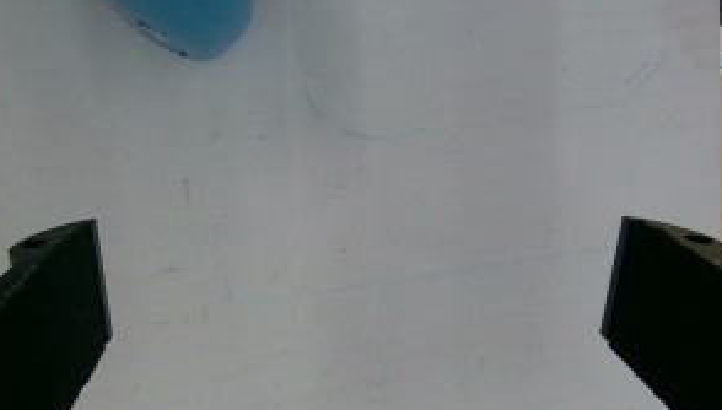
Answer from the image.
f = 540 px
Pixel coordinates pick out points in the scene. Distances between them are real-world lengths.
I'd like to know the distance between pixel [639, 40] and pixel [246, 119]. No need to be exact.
That's roughly 19 cm.
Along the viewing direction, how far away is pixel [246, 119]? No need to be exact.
Estimated at 25 cm.
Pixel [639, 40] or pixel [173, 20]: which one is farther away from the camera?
That would be pixel [639, 40].
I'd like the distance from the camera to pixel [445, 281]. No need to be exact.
Approximately 28 cm.
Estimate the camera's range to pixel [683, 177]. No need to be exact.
It's roughly 29 cm from the lens.
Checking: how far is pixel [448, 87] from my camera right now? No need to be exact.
That's 26 cm.
